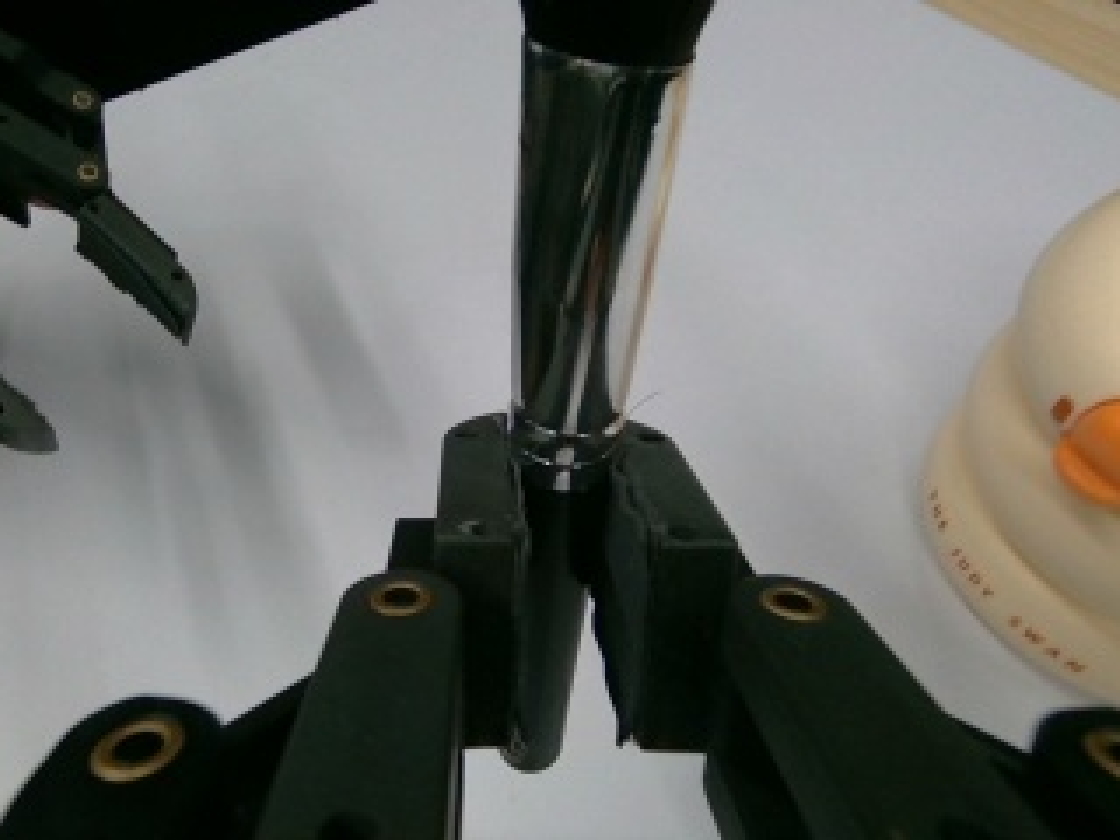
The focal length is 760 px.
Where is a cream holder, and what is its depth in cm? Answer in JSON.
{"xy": [1072, 481], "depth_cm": 14.5}
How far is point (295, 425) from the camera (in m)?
0.289
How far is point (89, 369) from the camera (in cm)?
32.7
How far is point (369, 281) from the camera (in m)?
0.327
